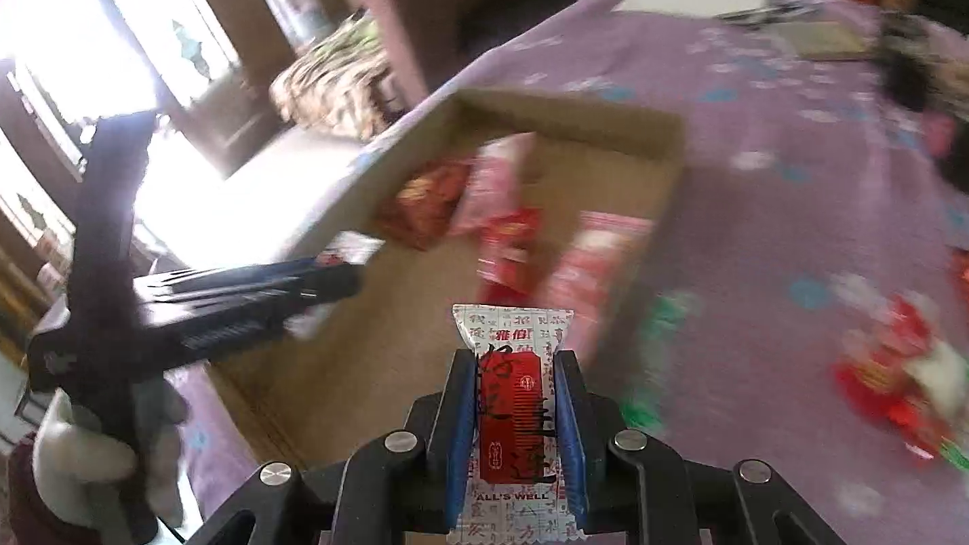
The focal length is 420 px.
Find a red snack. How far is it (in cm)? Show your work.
Position in the image: (415, 219)
Edges: (394, 239), (469, 166)
Apparent size = √((469 - 394)² + (239 - 166)²) = 105 px
Actual size ≈ 7.5 cm
Distance = focal length × actual size / apparent size = 420 × 7.5 / 105 = 30.0 cm
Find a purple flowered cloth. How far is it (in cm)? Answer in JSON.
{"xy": [810, 192], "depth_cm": 21.7}
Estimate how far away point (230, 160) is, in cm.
245.1
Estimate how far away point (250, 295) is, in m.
0.142
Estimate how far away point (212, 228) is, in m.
2.067
